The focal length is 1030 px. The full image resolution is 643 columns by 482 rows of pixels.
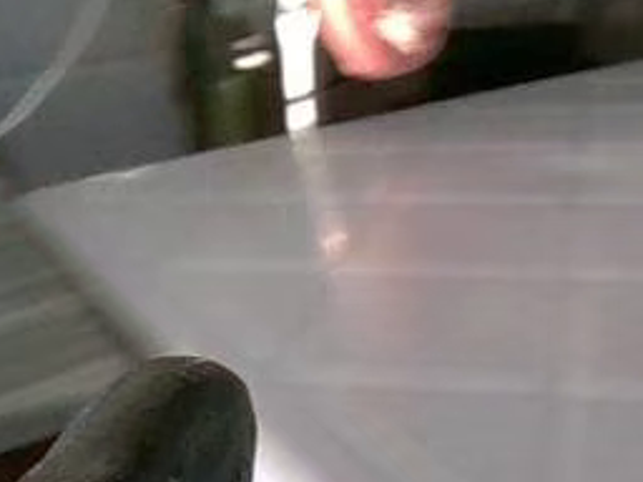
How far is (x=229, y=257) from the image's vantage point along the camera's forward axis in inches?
20.94

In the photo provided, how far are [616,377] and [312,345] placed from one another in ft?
0.414

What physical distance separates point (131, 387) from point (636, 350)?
0.981 ft

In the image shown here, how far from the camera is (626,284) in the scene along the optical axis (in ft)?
1.386

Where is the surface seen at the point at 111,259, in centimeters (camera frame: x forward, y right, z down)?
(56.2, -10.7, 1.1)

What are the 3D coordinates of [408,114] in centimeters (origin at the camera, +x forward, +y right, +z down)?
(80.4, 6.9, -9.7)

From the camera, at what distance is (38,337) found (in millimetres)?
470

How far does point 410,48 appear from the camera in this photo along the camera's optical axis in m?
0.742

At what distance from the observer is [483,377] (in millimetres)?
361

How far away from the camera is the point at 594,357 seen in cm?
36.2

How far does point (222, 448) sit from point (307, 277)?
392 mm

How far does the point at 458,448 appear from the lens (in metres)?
0.315

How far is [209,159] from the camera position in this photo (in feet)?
2.430

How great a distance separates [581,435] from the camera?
1.018 ft

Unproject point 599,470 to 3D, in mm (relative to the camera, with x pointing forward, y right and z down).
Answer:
(289, 82, 68)
